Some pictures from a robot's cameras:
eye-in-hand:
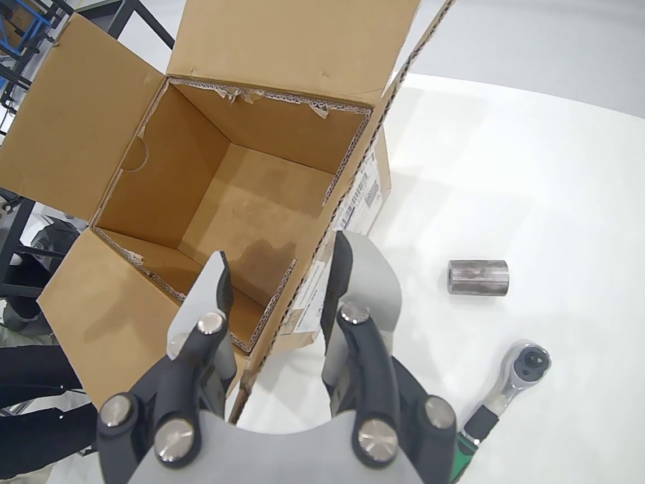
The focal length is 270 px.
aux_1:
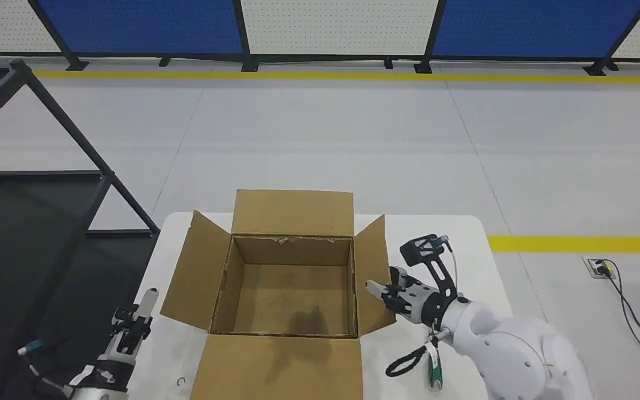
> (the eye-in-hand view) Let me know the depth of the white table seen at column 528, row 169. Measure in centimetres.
The depth is 29.7cm.
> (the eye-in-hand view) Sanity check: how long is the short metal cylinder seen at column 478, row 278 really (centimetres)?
I'd put the short metal cylinder seen at column 478, row 278 at 5.8cm.
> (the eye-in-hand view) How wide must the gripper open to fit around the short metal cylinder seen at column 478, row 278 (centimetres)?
Maybe 3.6cm.
